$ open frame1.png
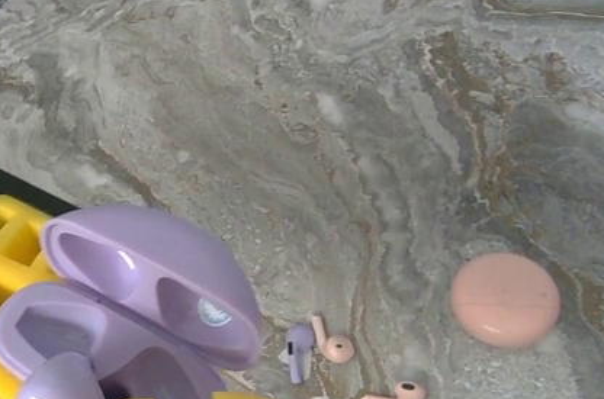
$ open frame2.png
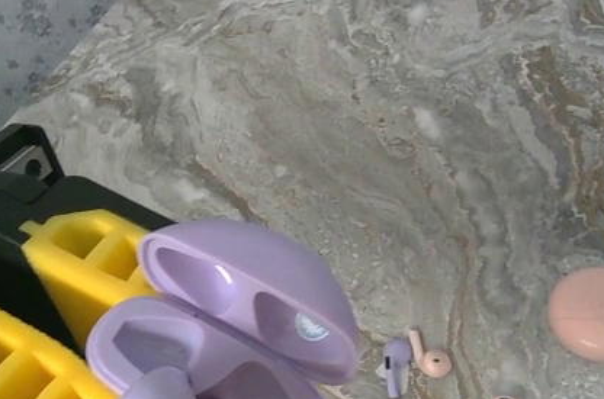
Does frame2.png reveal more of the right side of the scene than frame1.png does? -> No.
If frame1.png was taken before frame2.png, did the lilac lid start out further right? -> No.
